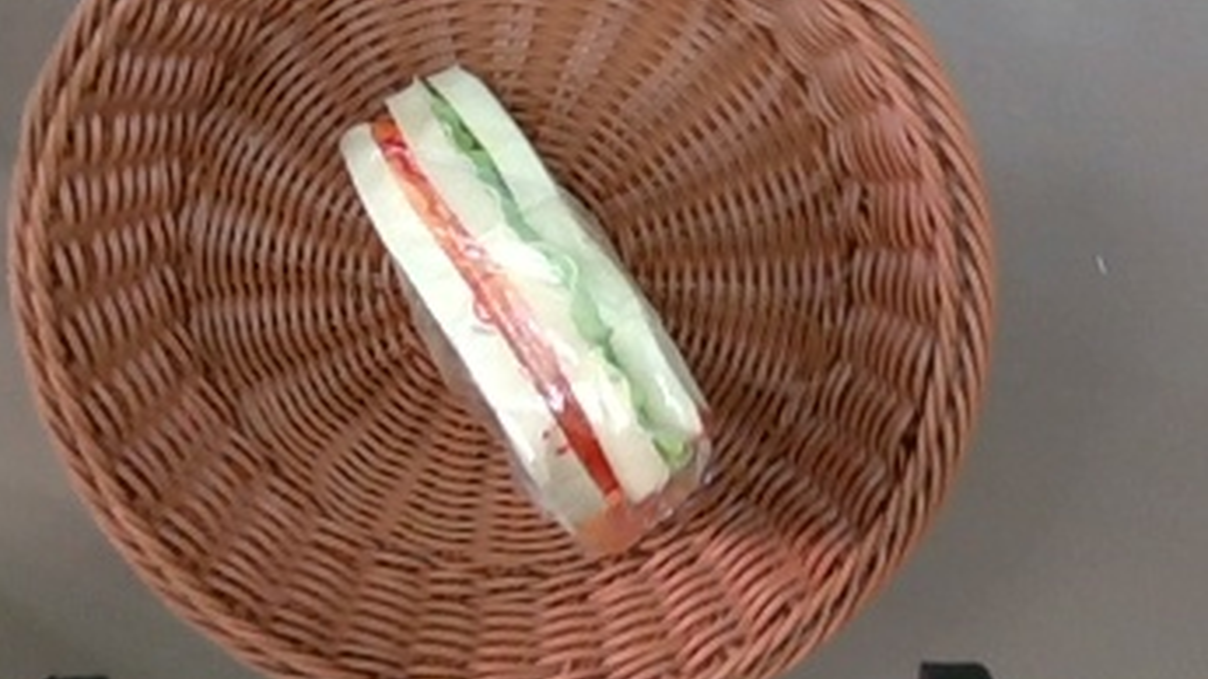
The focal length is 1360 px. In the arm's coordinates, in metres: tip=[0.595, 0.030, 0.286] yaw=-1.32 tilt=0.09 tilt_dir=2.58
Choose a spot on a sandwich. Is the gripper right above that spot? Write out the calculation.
Sandwich: pixel (526, 306)
Spot straight below the gripper: (620, 162)
Offset right in the image ≈ -0.021 m
Offset up in the image ≈ -0.023 m
Image right, in the arm's axes = (cos(yaw), sin(yaw)) = (cos(-1.32), sin(-1.32)) = (0.248, -0.969)
Image up, in the arm's axes = (-sin(yaw), cos(yaw)) = (0.969, 0.248)
Move = offset right * image right + offset up * image up = -0.021 * (0.248, -0.969) + (-0.023) * (0.969, 0.248) = (-0.027, 0.015) m
New position = tip + move = (0.595, 0.030) + (-0.027, 0.015) = (0.568, 0.045) m
Length of the move = sqrt((-0.027)^2 + 0.015^2) = 0.031 m
Lined up (within 0.02 m)? 0.031 >= 0.02, so no
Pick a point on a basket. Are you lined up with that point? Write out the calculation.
Basket: pixel (180, 383)
Spot straight below the gripper: (620, 162)
Offset right in the image ≈ -0.147 m
Offset up in the image ≈ -0.075 m
Image right, in the arm's axes = (cos(yaw), sin(yaw)) = (cos(-1.32), sin(-1.32)) = (0.248, -0.969)
Image up, in the arm's axes = (-sin(yaw), cos(yaw)) = (0.969, 0.248)
Move = offset right * image right + offset up * image up = -0.147 * (0.248, -0.969) + (-0.075) * (0.969, 0.248) = (-0.109, 0.124) m
New position = tip + move = (0.595, 0.030) + (-0.109, 0.124) = (0.486, 0.154) m
Length of the move = sqrt((-0.109)^2 + 0.124^2) = 0.165 m
Lined up (within 0.02 m)? 0.165 >= 0.02, so no
